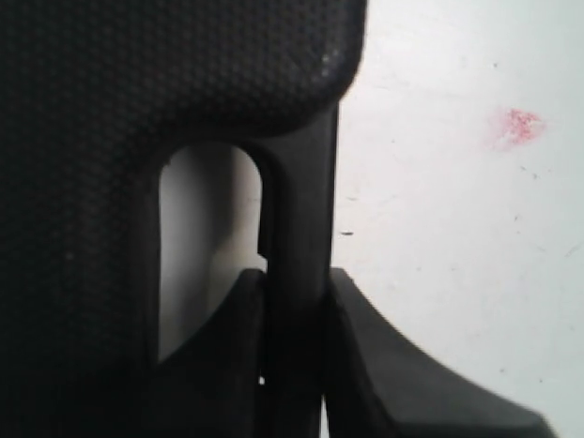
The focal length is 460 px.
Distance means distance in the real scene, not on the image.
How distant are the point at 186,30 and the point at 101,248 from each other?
3.8 cm

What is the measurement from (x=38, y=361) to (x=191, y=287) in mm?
60

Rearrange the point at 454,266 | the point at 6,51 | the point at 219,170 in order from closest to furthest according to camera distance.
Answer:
the point at 6,51
the point at 219,170
the point at 454,266

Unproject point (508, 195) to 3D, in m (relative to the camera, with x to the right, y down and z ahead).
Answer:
(0.072, -0.008, 0.156)

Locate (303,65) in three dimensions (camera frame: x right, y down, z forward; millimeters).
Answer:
(2, -26, 76)

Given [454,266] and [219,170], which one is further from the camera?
[454,266]

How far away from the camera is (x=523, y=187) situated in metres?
0.157

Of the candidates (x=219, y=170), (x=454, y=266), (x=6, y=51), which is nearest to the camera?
(x=6, y=51)

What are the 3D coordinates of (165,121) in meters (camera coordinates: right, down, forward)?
(-0.021, -0.016, 0.076)

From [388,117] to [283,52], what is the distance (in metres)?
0.072

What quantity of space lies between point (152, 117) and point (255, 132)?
18 millimetres

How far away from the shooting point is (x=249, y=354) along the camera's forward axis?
77mm

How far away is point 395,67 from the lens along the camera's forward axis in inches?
5.40

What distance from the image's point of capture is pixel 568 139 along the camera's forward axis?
0.516 ft

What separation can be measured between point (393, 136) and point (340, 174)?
0.021 meters

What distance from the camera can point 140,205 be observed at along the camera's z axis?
0.268 feet

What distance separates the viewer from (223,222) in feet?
0.442

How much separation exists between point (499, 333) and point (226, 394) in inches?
5.30

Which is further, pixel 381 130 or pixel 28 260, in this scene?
pixel 381 130

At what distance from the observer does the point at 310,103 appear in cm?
7.9

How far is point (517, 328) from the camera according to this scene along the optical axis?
170mm

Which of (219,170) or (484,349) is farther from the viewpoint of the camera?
(484,349)

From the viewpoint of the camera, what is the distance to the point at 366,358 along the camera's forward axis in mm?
76
